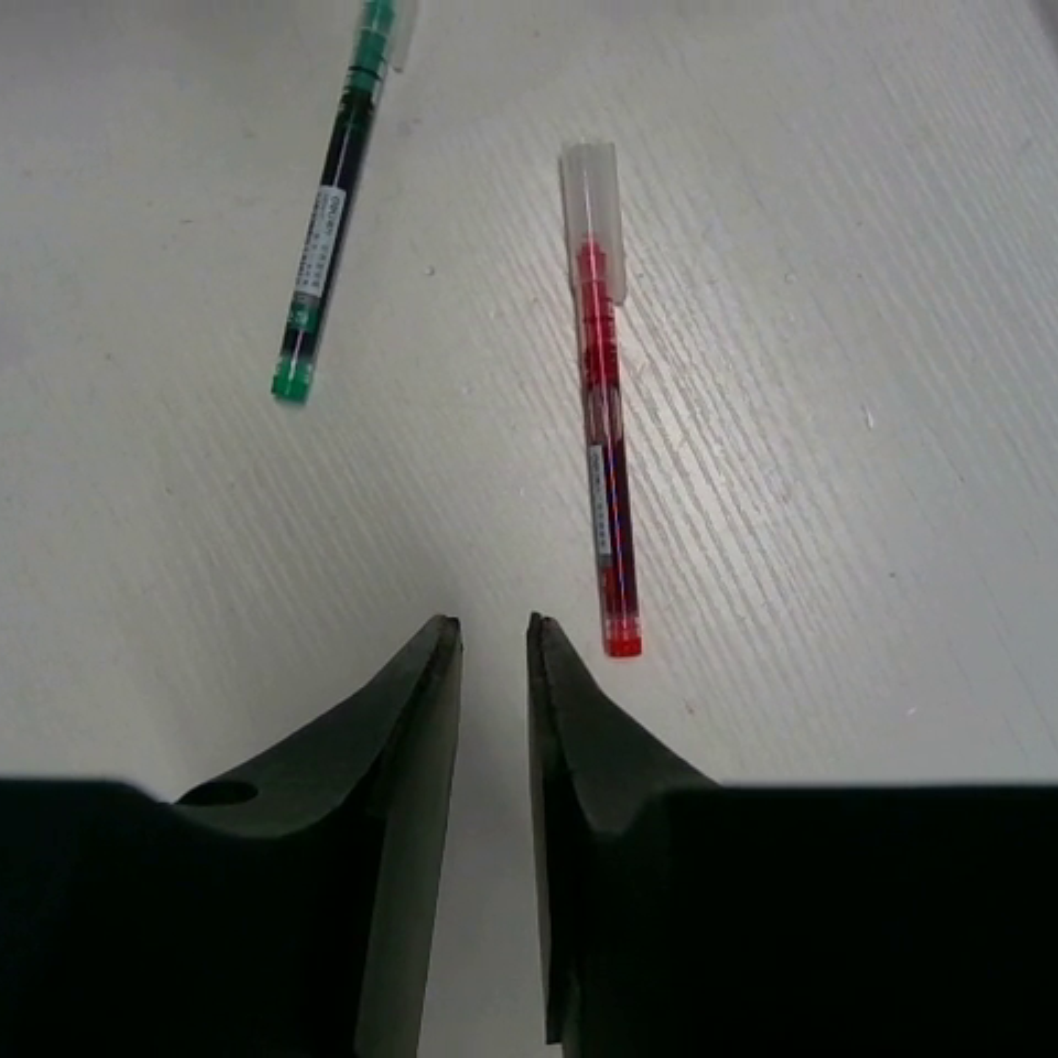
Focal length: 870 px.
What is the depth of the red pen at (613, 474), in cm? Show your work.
Real size ≈ 14.3 cm
Edge pixels: (586, 143), (629, 655)
Size in the image = sqrt((629 - 586)^2 + (655 - 143)^2) = 514 px
Distance from the camera = focal length * real size / size in the image = 870 * 14.3 / 514 = 24.2 cm
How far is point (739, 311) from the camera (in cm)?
24.1
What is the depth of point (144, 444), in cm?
24.4
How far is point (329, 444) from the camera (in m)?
0.243
